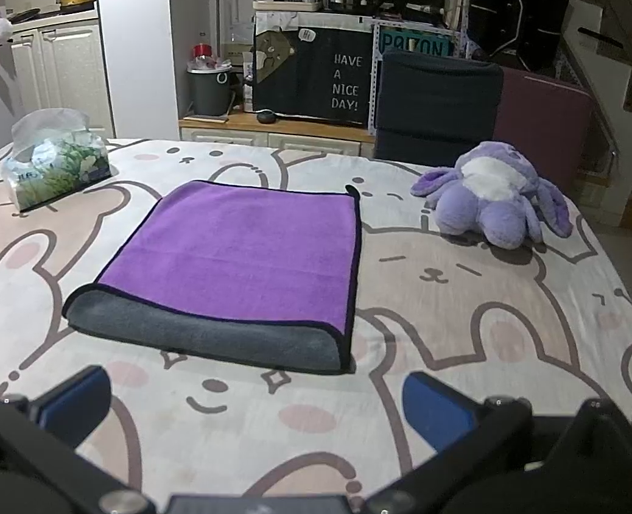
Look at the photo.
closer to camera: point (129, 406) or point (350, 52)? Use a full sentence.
Of point (129, 406) and point (350, 52), the one in front from the camera's view is point (129, 406).
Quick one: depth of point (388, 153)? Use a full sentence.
The distance from the camera to point (388, 153) is 1.41m.
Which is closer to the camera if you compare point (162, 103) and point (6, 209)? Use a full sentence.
Between point (162, 103) and point (6, 209), the lens is nearest to point (6, 209).
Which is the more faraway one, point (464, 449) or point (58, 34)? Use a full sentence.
Between point (58, 34) and point (464, 449), the one that lies farther from the camera is point (58, 34).
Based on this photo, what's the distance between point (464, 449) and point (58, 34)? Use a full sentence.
Measured in 3D, the distance from point (464, 449) to point (58, 34) is 2.82m.
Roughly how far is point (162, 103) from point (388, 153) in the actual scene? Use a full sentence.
The real-world distance between point (162, 103) and point (388, 153) is approximately 1.46m.
